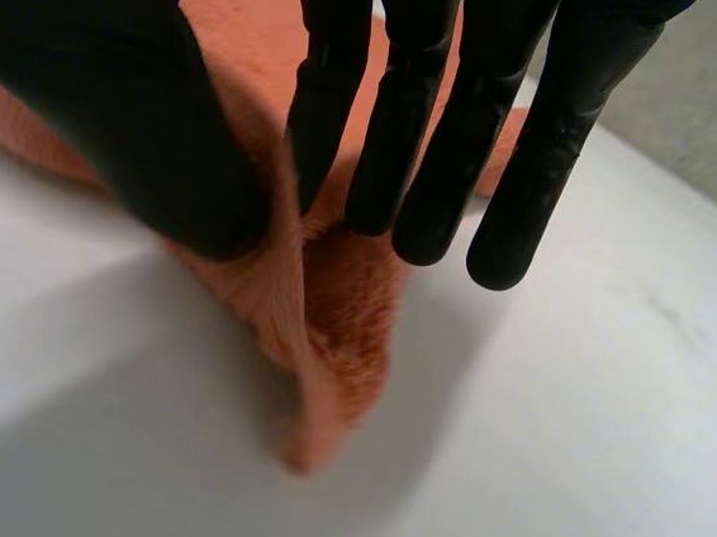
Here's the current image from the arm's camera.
Depth estimate for the spot at pixel [651, 207], please. I need it in m. Digits only.
0.404
Depth to the spot at pixel [620, 475], please. I need it in m. Digits only.
0.152
does the spot at pixel [590, 526] sit closer to the lens than the spot at pixel [153, 410] does
True or false?
False.
Compute the depth of the spot at pixel [190, 351] in camera coordinates. I need it in m. Digits only.
0.117
What depth would a depth sensor at the camera report for the spot at pixel [256, 438]? I need it in m. Digits only.
0.110
If I drew a straight line from the spot at pixel [190, 351] to the spot at pixel [269, 518], how long would it be? I need it in m. Digits only.
0.042
Can you measure the spot at pixel [153, 410] to the spot at pixel [620, 475]? I need it in m. Digits only.
0.136
Is the spot at pixel [269, 518] nearer than 0.07 meters to the camera or not? True or false?
False.
